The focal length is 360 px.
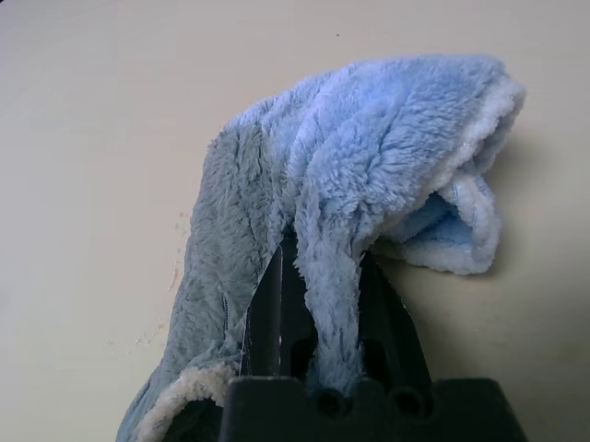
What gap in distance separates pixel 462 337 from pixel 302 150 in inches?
2.76

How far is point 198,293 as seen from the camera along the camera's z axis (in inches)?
4.35

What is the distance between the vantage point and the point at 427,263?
113 mm

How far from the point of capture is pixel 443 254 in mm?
109

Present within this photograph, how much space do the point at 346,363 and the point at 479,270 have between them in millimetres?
52

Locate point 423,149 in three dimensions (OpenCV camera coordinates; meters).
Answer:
(0.033, -0.017, 0.088)

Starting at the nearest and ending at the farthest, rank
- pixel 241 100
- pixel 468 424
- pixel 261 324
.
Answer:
1. pixel 468 424
2. pixel 261 324
3. pixel 241 100

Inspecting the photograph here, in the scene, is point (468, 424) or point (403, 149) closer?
point (468, 424)

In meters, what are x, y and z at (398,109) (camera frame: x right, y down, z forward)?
(0.027, -0.028, 0.091)

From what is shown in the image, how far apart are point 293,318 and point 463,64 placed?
75 millimetres

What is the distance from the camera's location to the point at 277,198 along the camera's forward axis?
0.345 feet

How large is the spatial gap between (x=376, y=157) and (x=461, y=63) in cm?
3.3

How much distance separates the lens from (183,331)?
0.106 metres

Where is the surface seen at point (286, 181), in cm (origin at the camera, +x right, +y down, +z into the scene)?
(-0.1, -1.1, 10.3)

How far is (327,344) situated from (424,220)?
0.050m

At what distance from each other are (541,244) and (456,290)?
1.05 inches

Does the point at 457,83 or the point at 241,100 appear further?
the point at 241,100

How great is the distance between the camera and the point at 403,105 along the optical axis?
91mm

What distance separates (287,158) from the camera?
0.103 meters

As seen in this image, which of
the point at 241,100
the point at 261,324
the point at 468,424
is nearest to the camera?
the point at 468,424

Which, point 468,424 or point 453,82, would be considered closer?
point 468,424

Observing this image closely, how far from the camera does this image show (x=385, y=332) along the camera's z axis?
0.080 metres

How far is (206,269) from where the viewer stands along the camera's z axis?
0.112 metres
